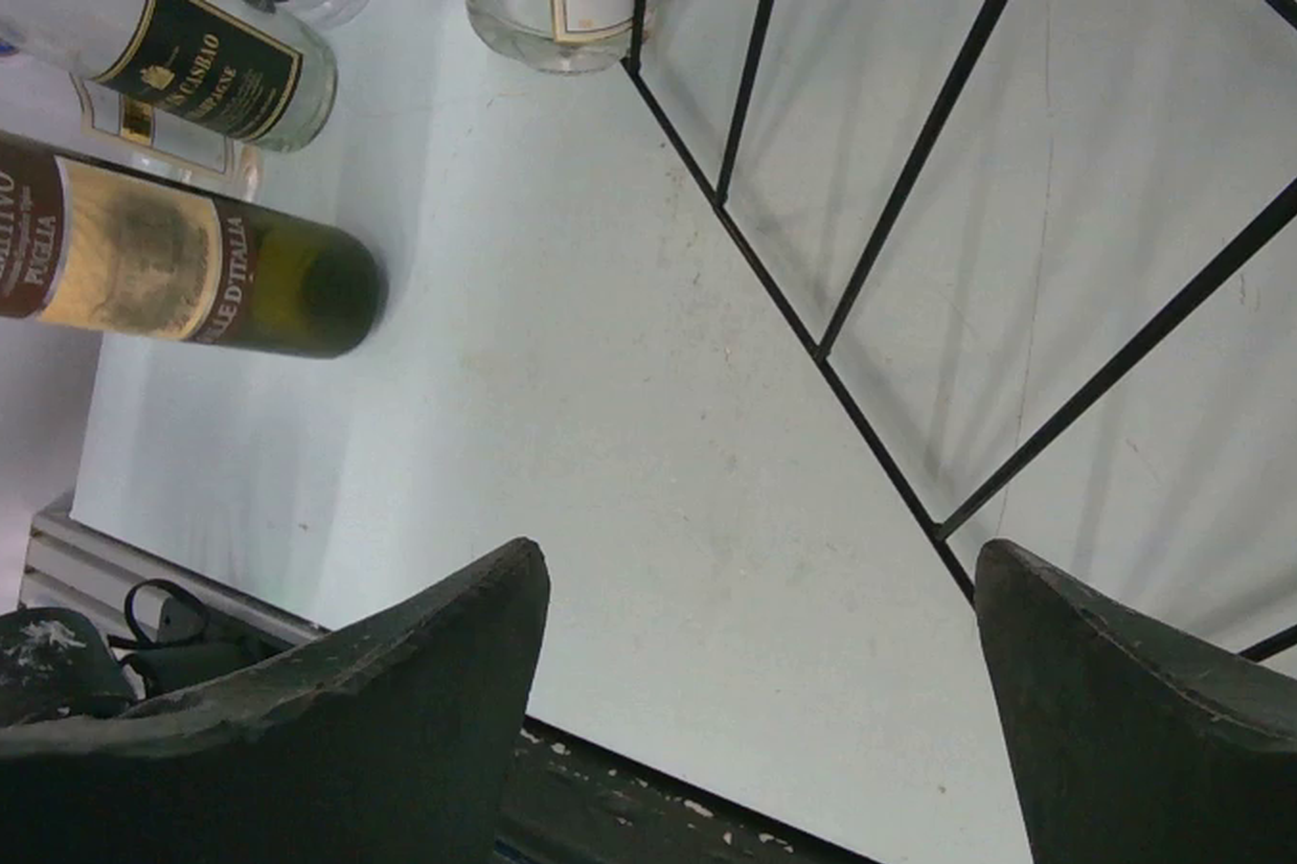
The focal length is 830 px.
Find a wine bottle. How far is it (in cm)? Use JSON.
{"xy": [87, 248], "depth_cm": 33.8}
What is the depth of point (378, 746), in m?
0.087
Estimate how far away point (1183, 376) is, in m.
0.281
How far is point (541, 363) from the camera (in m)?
0.413
